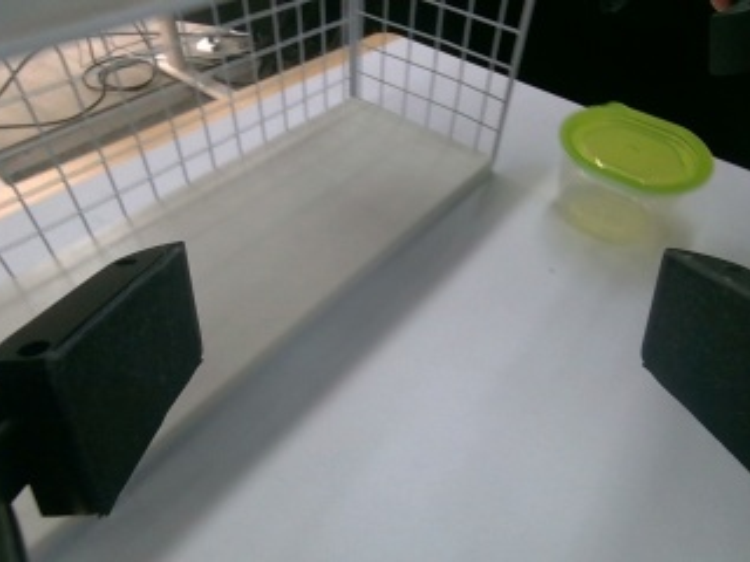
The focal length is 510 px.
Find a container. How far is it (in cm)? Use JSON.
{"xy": [636, 160], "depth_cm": 34.8}
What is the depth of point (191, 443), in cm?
25.0
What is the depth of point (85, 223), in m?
0.33
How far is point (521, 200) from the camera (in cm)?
40.6
